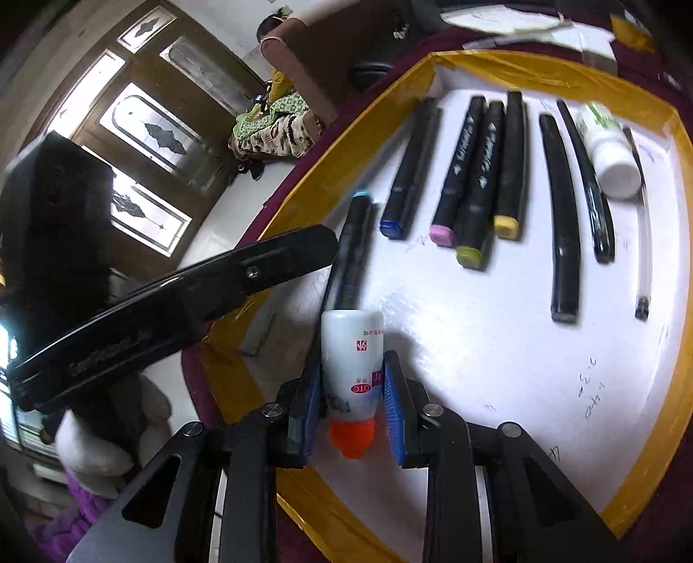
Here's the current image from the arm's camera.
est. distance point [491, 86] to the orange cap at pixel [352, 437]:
0.271 meters
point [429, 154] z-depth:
0.163 meters
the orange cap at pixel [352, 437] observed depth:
0.095 meters
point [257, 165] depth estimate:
2.107 meters
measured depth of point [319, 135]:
1.263 meters
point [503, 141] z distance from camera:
0.124 meters
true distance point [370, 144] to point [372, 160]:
0.013 meters
